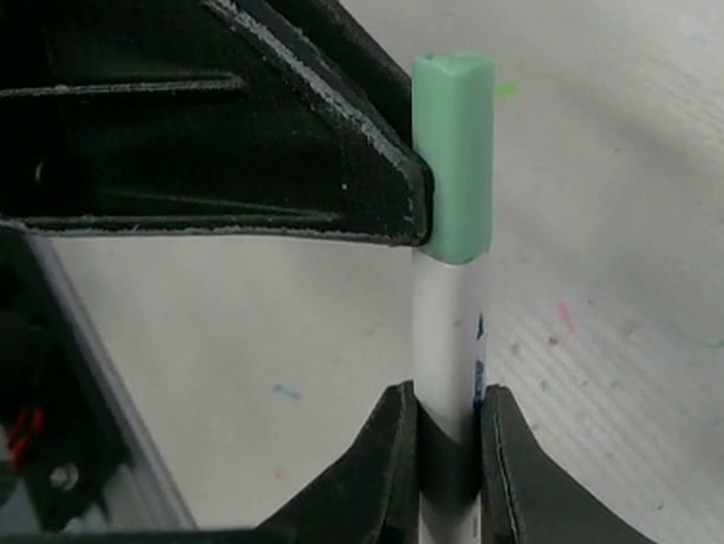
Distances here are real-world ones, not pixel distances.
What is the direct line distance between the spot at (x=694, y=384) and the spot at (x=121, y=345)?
around 31.0 cm

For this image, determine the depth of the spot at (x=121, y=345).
around 43.3 cm

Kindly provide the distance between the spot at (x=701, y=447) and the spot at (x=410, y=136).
around 17.0 cm

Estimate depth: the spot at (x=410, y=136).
around 11.9 cm

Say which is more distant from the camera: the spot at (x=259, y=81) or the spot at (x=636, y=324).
the spot at (x=636, y=324)

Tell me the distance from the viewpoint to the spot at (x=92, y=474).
around 41.3 cm

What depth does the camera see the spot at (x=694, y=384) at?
around 23.5 cm

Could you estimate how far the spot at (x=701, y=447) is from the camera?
around 23.1 cm

